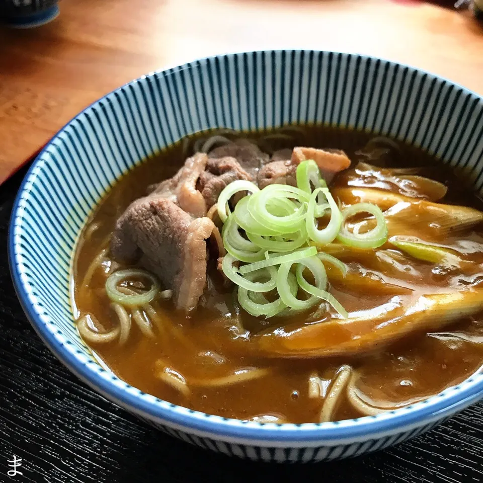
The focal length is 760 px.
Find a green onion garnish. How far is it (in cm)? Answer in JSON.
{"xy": [289, 241], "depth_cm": 26.5}
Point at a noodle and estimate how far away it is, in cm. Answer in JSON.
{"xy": [370, 406], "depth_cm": 23.8}
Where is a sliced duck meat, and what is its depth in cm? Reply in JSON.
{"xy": [166, 246], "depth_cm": 27.3}
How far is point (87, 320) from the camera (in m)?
0.264
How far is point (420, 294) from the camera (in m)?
0.259
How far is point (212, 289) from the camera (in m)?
0.270
